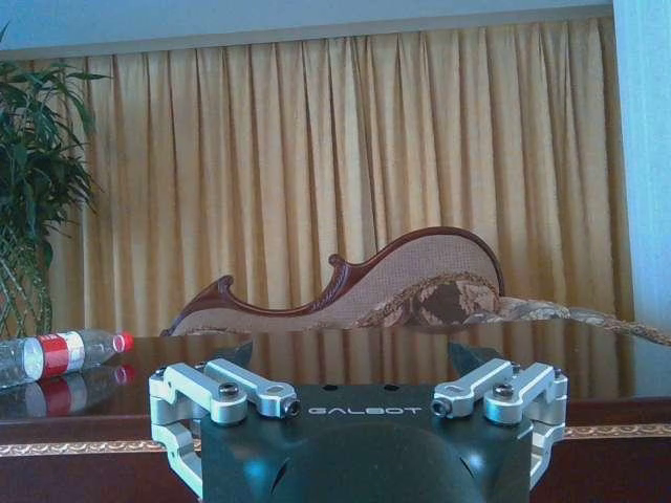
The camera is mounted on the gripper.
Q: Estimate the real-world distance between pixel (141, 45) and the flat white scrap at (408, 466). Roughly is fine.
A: I can't spot any flat white scrap.
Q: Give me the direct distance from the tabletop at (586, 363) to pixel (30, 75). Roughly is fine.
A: Roughly 2.5 m.
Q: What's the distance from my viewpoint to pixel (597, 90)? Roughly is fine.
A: Roughly 2.5 m.
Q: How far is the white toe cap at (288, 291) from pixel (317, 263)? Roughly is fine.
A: I can't spot any white toe cap.
